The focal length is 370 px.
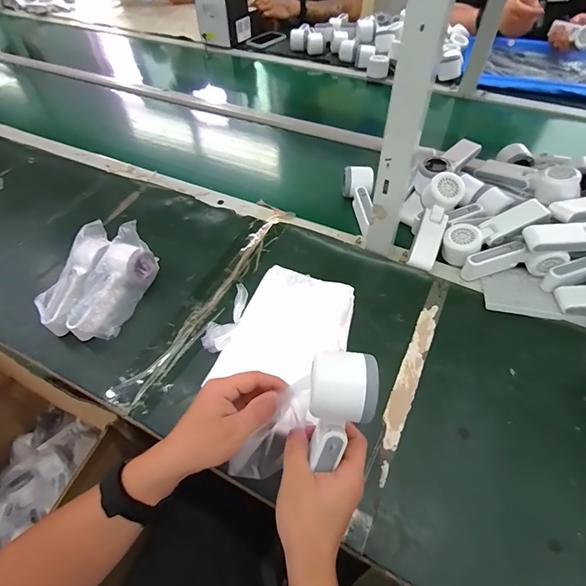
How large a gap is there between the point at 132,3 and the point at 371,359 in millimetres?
1988

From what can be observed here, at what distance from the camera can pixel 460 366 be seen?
1.684 ft

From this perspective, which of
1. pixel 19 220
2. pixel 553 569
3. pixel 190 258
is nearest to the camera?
pixel 553 569

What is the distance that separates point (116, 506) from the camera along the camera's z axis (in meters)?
0.34

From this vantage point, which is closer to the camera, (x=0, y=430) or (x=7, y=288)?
(x=7, y=288)

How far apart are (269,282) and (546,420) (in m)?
0.41

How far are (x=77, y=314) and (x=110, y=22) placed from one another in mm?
1554

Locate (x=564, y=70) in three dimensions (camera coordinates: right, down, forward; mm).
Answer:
(796, -654, 1085)

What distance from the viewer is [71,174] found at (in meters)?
0.82

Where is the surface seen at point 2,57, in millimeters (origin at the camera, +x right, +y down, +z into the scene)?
(-973, -788, 1240)

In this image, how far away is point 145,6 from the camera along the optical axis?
159.5 cm

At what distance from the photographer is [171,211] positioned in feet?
2.36

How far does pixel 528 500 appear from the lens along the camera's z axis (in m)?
0.41

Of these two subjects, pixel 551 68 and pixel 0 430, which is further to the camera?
pixel 551 68

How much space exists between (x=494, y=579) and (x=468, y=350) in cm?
26.0

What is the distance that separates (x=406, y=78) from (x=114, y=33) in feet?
5.18

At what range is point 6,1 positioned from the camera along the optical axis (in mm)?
1600

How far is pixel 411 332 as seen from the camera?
1.785 feet

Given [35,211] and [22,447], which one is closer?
[35,211]

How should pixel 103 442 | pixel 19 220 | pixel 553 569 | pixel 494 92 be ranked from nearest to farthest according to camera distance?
pixel 553 569 < pixel 103 442 < pixel 19 220 < pixel 494 92

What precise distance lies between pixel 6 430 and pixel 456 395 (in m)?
1.00

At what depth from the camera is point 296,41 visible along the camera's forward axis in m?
1.21

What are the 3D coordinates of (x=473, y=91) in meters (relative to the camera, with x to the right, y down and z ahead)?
(0.495, -0.554, 1.017)
